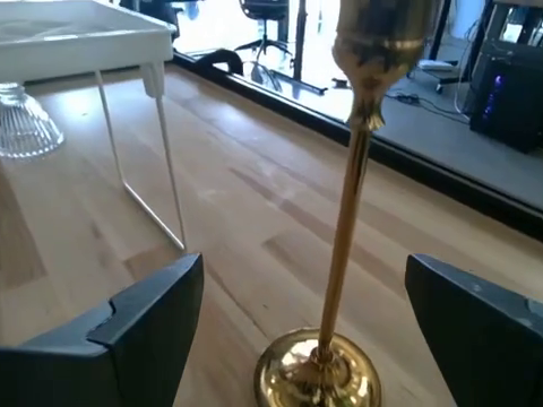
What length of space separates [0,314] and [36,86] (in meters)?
0.46

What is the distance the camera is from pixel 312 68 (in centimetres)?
398.0

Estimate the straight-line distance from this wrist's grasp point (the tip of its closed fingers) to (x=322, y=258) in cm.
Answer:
17.4

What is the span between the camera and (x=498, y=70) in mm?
2629

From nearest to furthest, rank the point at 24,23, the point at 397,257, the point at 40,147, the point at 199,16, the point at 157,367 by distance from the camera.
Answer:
the point at 157,367 < the point at 24,23 < the point at 397,257 < the point at 40,147 < the point at 199,16

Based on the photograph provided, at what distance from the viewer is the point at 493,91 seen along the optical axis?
8.826ft

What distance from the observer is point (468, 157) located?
245.0cm

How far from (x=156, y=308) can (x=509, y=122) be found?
3186mm

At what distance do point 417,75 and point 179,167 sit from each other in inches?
161.82

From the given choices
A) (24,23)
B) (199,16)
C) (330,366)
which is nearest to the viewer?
(330,366)

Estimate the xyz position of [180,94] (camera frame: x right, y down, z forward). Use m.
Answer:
(-0.139, -0.167, 0.562)

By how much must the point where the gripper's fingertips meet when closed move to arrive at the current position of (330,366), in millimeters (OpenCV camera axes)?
(18, 66, 78)

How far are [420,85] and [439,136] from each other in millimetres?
1224

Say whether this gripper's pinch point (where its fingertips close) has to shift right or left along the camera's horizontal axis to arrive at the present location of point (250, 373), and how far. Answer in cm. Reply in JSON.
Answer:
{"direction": "left", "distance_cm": 2.4}

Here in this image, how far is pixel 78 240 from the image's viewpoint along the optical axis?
0.28 metres

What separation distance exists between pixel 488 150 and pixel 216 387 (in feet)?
9.38

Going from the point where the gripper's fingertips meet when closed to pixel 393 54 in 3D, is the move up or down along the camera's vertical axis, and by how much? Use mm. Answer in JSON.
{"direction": "up", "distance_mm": 54}

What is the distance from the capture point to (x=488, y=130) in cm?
278.8

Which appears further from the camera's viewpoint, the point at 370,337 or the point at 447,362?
the point at 370,337

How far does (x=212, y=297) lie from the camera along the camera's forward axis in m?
0.24

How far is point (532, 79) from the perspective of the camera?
8.083 ft

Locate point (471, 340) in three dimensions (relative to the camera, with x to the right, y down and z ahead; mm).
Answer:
(43, 29, 77)

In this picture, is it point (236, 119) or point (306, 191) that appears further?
point (236, 119)

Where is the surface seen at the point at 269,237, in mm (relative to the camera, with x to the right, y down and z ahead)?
(-1, 28, 297)

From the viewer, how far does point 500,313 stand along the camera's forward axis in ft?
0.22

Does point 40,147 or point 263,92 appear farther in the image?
point 263,92

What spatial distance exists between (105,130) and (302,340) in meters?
0.36
